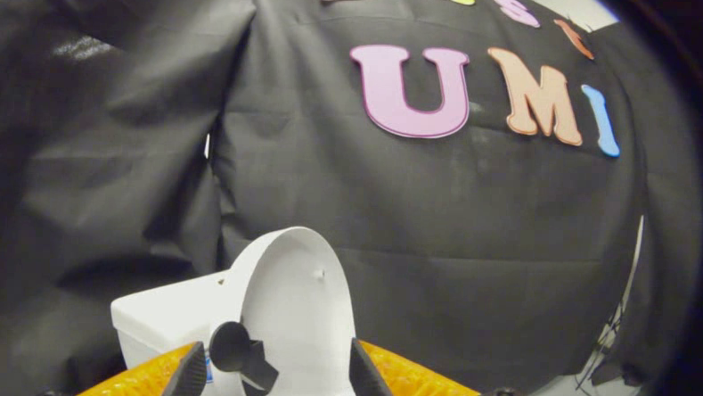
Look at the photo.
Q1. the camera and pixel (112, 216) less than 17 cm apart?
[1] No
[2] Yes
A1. 1

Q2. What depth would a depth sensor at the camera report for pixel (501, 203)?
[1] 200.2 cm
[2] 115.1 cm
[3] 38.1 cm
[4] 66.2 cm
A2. 4

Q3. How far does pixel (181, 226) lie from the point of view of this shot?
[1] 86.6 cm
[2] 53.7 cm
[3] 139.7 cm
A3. 2

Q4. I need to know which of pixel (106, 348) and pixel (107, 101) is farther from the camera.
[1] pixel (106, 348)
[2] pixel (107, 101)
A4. 2

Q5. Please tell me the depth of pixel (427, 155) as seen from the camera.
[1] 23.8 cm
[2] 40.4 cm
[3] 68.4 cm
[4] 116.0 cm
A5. 3

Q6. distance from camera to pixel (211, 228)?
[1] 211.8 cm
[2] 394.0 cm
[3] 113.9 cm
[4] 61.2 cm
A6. 4

